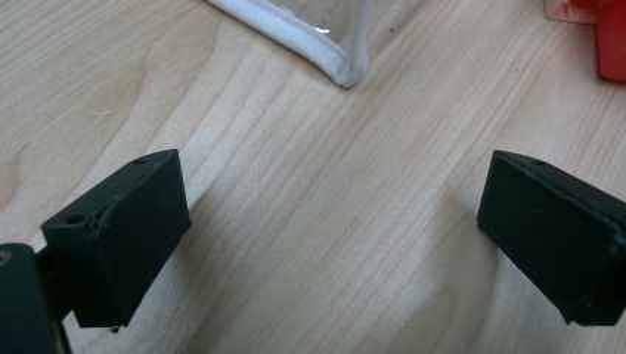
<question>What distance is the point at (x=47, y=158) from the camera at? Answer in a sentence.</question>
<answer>Its depth is about 10.4 centimetres.</answer>
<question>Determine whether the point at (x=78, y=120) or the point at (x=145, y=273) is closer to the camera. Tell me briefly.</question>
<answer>The point at (x=145, y=273), I think.</answer>
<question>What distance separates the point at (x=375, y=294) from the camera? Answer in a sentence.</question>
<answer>The depth is 9.2 centimetres.</answer>
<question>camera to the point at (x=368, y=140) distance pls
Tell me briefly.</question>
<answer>Approximately 10.9 centimetres.</answer>
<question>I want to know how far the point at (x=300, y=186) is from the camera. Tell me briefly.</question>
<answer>Close to 10.3 centimetres.</answer>
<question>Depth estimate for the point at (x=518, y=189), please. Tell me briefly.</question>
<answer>Roughly 7.0 centimetres.</answer>
